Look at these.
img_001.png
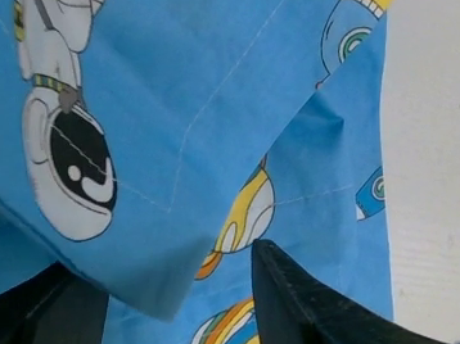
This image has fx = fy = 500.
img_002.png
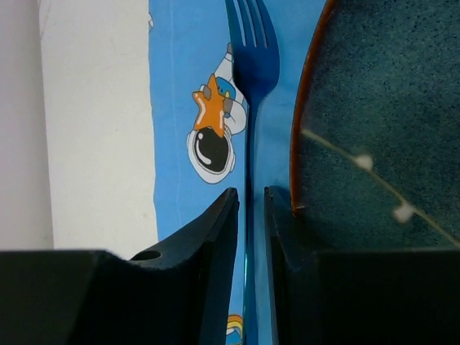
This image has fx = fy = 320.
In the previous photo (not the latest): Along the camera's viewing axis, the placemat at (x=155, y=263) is 13.3cm out.
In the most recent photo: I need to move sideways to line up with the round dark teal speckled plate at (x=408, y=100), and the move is 5.0cm to the right.
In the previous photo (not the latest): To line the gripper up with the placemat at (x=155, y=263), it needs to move 0.5cm to the left.
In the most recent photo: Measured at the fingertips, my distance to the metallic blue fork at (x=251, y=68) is 5.9cm.
